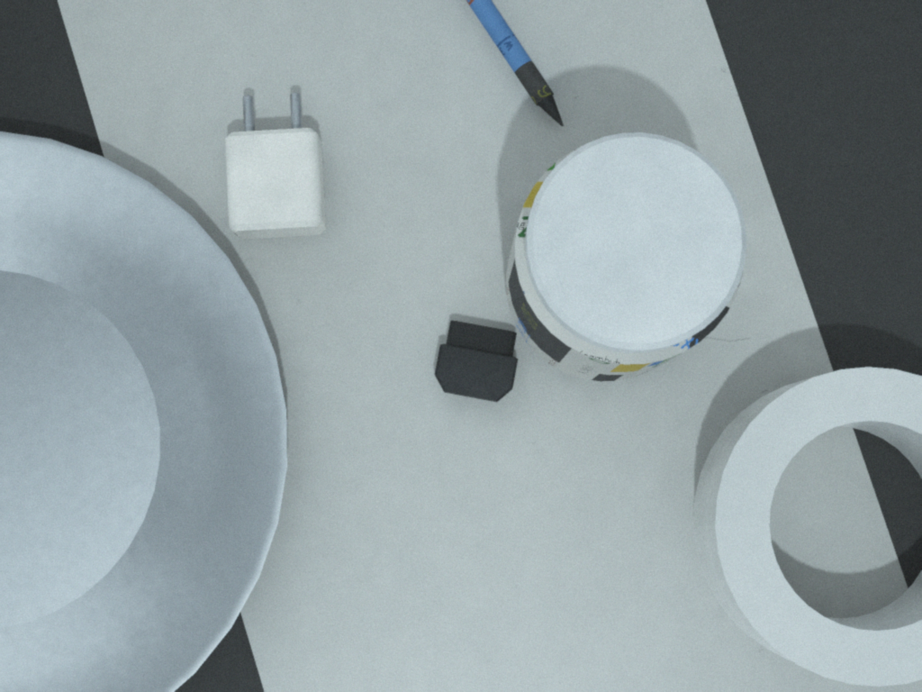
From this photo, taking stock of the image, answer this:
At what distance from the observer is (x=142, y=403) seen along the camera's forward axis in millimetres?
566

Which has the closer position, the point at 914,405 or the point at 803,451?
the point at 914,405

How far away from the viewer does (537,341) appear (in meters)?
0.534

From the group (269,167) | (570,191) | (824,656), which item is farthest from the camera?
(269,167)

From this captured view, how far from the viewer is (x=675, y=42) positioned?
1.923 feet

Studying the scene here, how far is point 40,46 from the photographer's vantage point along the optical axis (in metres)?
0.586

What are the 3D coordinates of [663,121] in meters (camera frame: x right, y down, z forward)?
(0.083, -0.092, 0.583)

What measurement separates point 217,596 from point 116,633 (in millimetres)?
43

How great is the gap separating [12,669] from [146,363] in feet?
0.422

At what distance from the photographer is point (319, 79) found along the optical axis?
0.584 m

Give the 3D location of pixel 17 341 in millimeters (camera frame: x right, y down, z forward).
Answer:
(-177, -2, 568)

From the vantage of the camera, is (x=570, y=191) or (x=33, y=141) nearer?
(x=570, y=191)

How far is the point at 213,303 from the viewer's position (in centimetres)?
55.7

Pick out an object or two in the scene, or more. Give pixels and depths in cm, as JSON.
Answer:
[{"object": "jar", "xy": [625, 256], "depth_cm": 47.0}]

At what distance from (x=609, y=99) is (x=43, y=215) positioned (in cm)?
23.2

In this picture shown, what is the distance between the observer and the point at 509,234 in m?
0.578

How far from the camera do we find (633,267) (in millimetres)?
470

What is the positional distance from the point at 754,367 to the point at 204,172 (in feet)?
0.775
